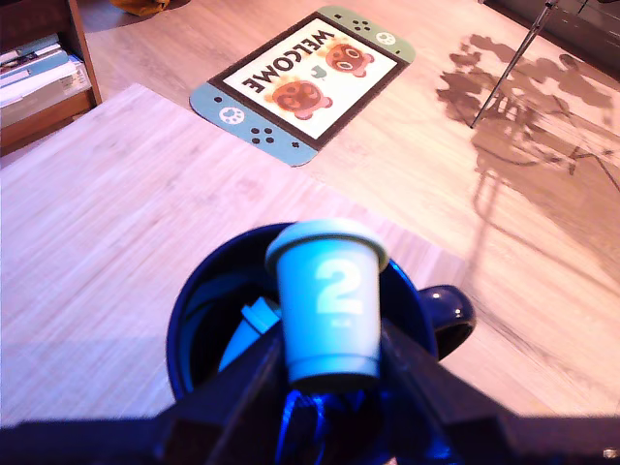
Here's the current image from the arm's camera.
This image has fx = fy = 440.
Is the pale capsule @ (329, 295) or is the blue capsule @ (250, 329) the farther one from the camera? the blue capsule
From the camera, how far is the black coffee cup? 0.143 m
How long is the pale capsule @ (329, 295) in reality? 0.044 m
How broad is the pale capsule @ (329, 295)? 0.027 m
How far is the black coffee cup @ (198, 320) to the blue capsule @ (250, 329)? 0.029 m
